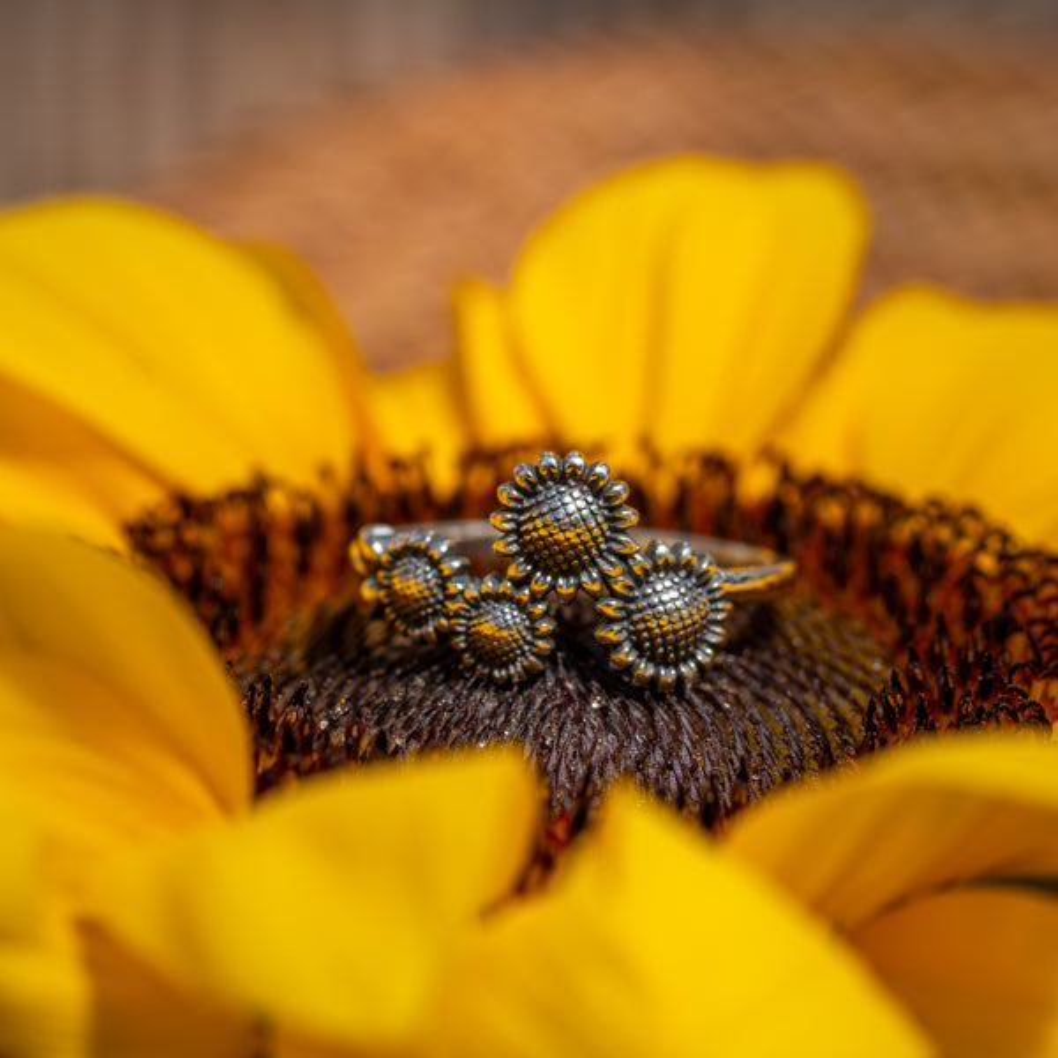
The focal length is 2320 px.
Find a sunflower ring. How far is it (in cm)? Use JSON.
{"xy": [563, 561], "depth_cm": 11.8}
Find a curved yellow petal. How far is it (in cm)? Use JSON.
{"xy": [332, 894], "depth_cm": 8.0}
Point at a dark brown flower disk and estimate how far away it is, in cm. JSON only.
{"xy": [581, 720], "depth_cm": 11.0}
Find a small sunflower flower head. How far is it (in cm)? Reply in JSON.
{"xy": [565, 524], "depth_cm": 11.7}
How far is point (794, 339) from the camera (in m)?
0.143
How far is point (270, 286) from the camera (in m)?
0.141
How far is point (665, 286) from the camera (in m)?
0.147
